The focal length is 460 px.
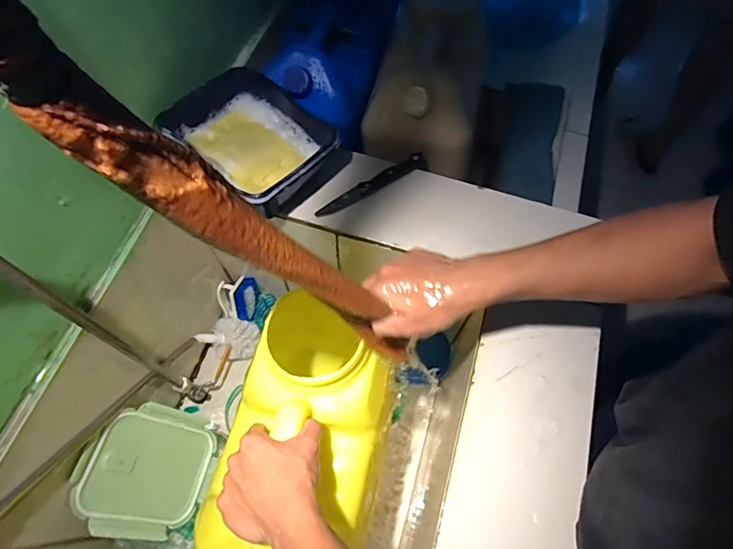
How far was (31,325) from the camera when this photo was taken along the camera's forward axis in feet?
1.651

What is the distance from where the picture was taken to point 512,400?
53.2cm

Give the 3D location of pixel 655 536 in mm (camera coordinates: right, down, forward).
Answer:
(176, 159, 277)

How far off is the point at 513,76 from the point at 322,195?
0.572 meters

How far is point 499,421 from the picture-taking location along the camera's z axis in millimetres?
521

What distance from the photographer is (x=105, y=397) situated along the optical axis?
0.626 metres

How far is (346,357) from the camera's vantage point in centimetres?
81.1

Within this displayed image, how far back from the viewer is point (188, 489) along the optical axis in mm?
760

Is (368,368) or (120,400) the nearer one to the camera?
(368,368)

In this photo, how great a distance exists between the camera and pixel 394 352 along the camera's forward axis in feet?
1.736

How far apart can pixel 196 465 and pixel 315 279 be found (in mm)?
587

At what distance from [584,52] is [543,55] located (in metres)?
0.132

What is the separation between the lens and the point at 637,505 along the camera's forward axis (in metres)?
0.308

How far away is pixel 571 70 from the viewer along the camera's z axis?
974 millimetres

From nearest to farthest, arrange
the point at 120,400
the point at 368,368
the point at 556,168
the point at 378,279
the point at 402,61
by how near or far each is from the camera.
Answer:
the point at 378,279 < the point at 368,368 < the point at 120,400 < the point at 402,61 < the point at 556,168

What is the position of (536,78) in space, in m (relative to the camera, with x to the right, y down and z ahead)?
(0.360, -0.416, 0.969)

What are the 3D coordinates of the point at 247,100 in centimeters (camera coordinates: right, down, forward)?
(-17.0, -24.9, 65.7)

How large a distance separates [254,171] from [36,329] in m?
0.309

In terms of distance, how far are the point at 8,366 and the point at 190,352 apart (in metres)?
0.393

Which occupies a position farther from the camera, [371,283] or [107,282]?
[107,282]

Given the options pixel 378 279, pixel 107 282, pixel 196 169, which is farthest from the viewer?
pixel 107 282

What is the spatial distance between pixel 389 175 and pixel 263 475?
420mm

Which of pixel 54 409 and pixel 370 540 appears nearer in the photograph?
pixel 54 409
